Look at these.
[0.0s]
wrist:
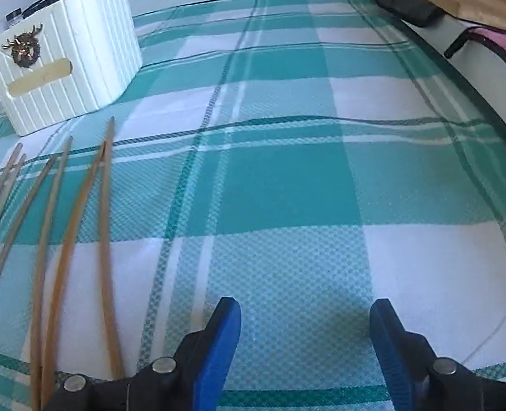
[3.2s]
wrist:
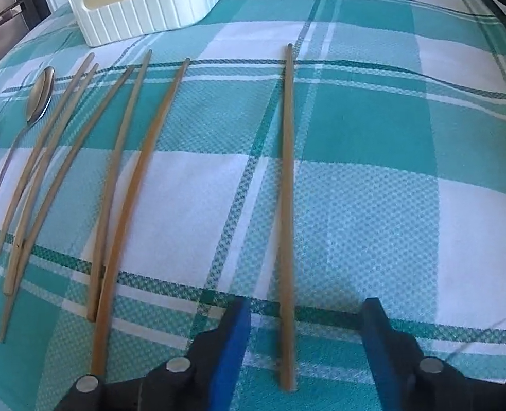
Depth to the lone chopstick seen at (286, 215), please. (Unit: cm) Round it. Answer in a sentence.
Measured from the camera, the lone chopstick seen at (286, 215) is 15 centimeters away.
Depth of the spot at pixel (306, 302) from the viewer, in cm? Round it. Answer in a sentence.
Looking through the camera, the spot at pixel (306, 302) is about 13 centimeters away.
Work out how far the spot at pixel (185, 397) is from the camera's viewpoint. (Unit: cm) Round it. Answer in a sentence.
From the lens, the spot at pixel (185, 397) is about 7 centimeters away.
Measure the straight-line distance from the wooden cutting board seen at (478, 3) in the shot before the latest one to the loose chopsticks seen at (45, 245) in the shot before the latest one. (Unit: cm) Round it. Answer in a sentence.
The vector from the wooden cutting board seen at (478, 3) in the shot before the latest one to the loose chopsticks seen at (45, 245) in the shot before the latest one has a length of 45 centimeters.
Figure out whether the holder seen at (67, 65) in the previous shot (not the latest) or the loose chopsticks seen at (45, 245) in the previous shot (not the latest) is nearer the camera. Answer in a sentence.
Weighing the loose chopsticks seen at (45, 245) in the previous shot (not the latest) against the holder seen at (67, 65) in the previous shot (not the latest) for camera distance, the nearer is the loose chopsticks.
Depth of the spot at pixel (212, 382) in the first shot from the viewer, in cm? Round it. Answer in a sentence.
The spot at pixel (212, 382) in the first shot is at a depth of 8 centimeters.
